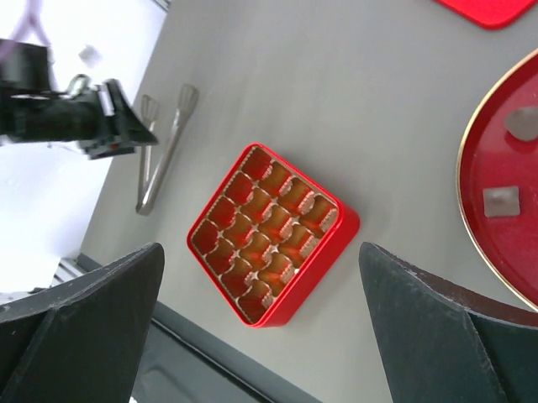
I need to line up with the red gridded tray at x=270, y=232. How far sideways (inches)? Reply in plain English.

The lateral offset of the red gridded tray at x=270, y=232 from the gripper fingertips is 0.2in to the right.

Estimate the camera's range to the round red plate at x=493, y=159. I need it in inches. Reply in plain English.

The distance from the camera to the round red plate at x=493, y=159 is 13.0in.

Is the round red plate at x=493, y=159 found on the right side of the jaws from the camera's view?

Yes

